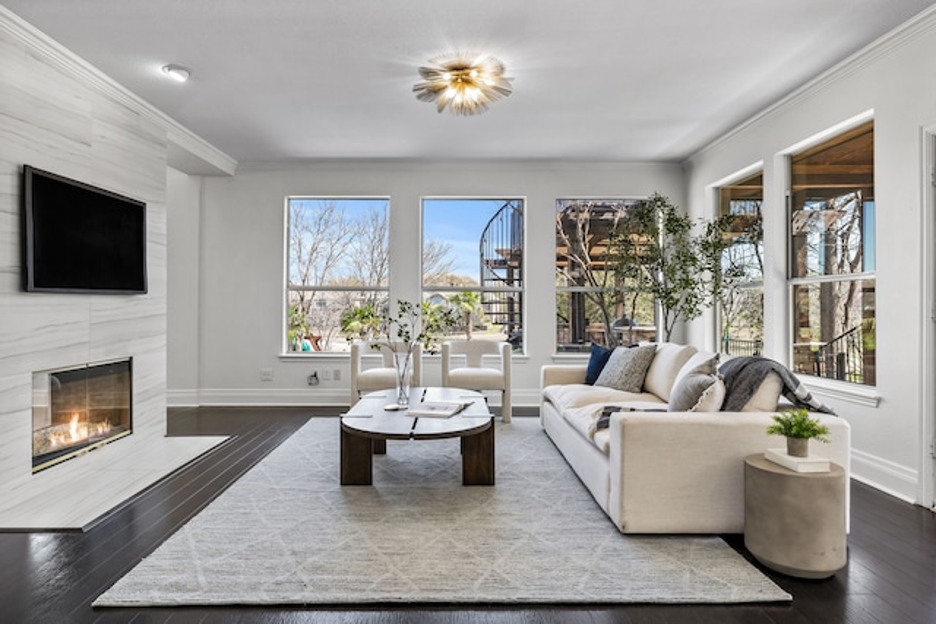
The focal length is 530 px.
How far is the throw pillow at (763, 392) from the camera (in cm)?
262.9
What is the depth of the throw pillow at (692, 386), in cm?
271.1
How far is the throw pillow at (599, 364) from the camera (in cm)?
451.6
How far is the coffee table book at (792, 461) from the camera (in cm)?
216.8
